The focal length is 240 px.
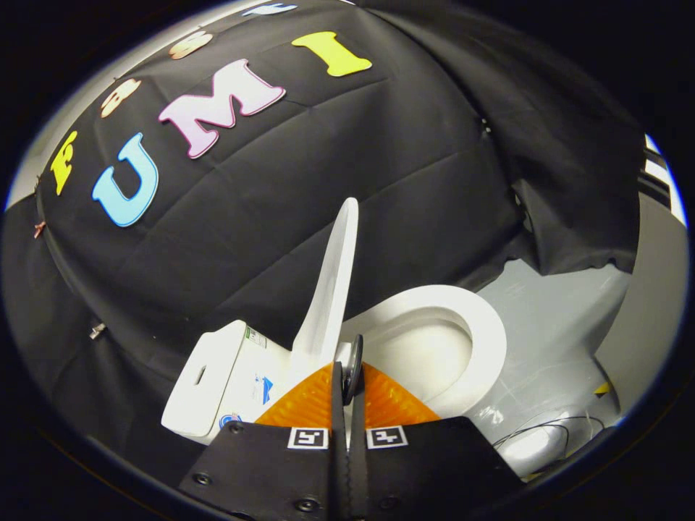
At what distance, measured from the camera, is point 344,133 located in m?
0.603

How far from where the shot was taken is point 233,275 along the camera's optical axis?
700mm

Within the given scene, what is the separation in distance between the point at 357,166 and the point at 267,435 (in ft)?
2.324

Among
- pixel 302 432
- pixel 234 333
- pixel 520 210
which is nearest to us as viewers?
pixel 302 432

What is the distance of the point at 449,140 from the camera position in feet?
2.130

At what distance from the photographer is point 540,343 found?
51.3 centimetres

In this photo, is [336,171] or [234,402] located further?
[336,171]

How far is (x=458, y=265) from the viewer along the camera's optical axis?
2.780 ft

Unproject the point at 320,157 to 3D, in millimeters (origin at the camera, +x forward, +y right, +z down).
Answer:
(621, -78, -341)

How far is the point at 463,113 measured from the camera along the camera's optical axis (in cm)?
60.7

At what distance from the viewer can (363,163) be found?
0.647m

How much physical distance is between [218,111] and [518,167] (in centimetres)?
104.4

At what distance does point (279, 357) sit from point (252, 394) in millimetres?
159

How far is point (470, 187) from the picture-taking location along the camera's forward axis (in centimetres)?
73.0

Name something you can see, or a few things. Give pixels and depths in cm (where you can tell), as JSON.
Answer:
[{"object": "seat", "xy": [483, 340], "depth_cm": 32.8}, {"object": "toilet lid", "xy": [333, 289]}, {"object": "tank", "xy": [218, 380], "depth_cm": 33.0}]

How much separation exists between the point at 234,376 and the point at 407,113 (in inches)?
35.77

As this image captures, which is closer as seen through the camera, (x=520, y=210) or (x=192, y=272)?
(x=192, y=272)

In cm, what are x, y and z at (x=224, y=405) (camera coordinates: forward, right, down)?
(27.8, -20.2, 26.9)
